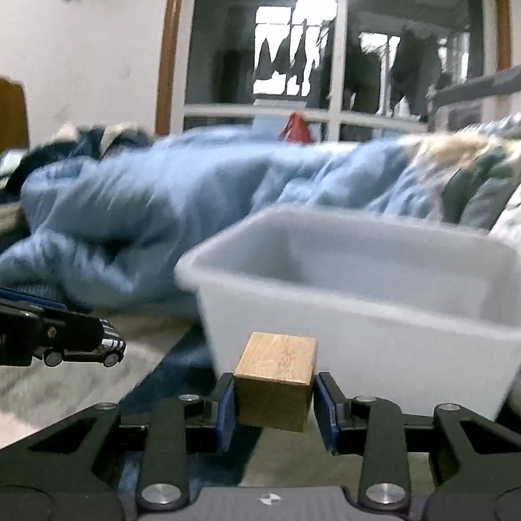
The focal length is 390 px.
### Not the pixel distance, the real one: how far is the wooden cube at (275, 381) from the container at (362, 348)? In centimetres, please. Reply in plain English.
Looks like 12.8cm.

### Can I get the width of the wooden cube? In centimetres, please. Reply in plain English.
Close to 2.6cm.

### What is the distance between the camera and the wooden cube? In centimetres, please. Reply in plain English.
12.4cm or so.

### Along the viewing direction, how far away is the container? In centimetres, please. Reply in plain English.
I'd say 24.0cm.

